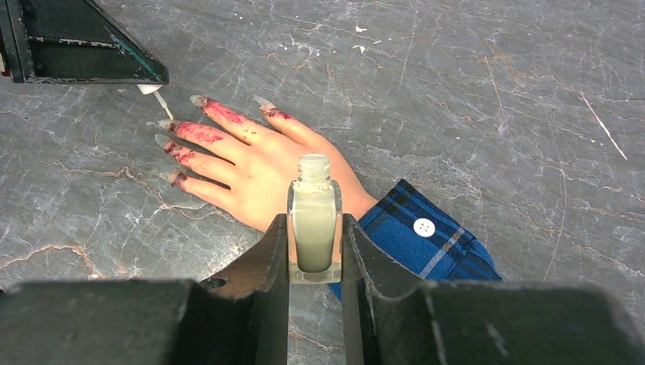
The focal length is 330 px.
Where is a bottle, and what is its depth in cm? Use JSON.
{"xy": [314, 201], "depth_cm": 11.7}
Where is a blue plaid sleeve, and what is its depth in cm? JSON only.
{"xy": [446, 256], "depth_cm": 18.3}
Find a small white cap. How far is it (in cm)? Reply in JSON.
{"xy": [148, 89], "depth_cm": 24.1}
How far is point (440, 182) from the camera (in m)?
0.259
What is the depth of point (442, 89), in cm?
29.3
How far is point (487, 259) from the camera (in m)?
0.192
